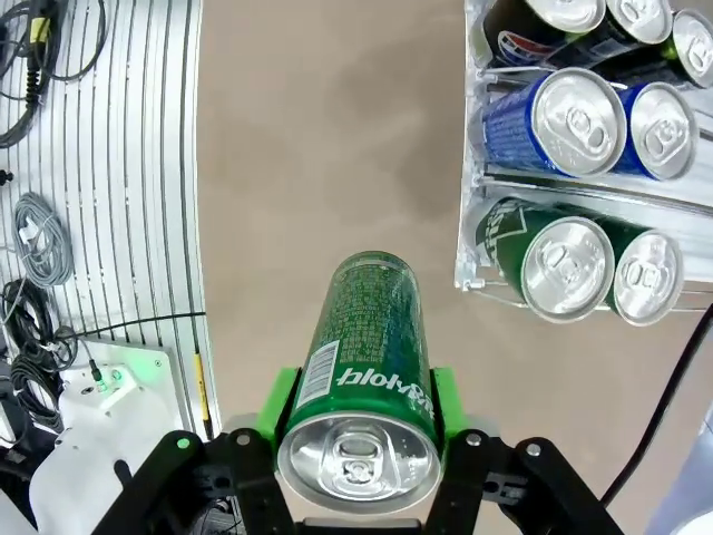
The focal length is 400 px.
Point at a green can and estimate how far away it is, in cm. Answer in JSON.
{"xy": [358, 451], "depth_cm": 10.3}
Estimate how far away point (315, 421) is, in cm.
9.9
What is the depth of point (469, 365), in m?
0.346
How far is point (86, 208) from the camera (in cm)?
47.0
